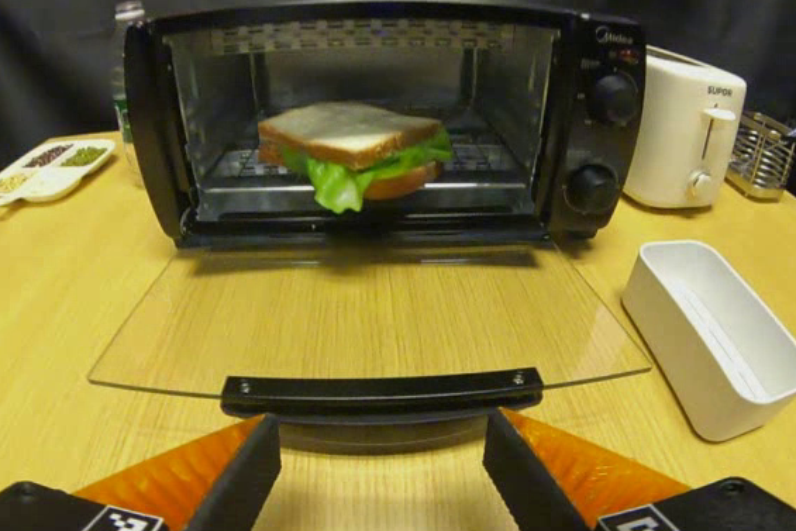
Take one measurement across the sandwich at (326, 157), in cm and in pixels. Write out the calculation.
Actual size ≈ 13.7 cm
Opposite edges: (259, 157), (450, 157)
Apparent size = 450 − 259 = 191 px
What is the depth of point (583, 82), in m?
0.240
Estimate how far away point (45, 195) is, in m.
0.370
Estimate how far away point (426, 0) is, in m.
0.217
